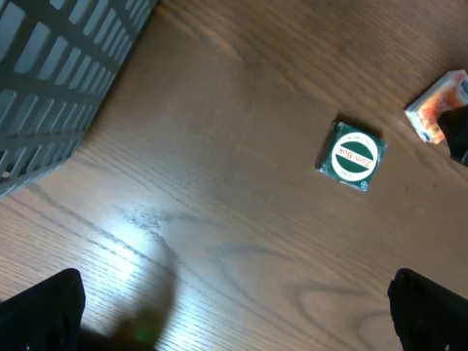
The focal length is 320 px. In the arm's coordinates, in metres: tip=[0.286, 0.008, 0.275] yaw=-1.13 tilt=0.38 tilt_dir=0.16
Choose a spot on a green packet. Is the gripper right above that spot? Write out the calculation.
Green packet: pixel (350, 159)
Spot straight below the gripper: (206, 182)
Offset right in the image ≈ 0.163 m
Offset up in the image ≈ 0.031 m
Image right, in the arm's axes = (cos(yaw), sin(yaw)) = (cos(-1.13), sin(-1.13)) = (0.427, -0.904)
Image up, in the arm's axes = (-sin(yaw), cos(yaw)) = (0.904, 0.427)
Move = offset right × image right + offset up × image up = 0.163 × (0.427, -0.904) + 0.031 × (0.904, 0.427) = (0.098, -0.134) m
Target = tip + move = (0.286, 0.008) + (0.098, -0.134) = (0.384, -0.126) m
Length of the move = √(0.098² + (-0.134)²) = 0.166 m
Lined up (within 0.02 m)? 0.166 ≥ 0.02, so no
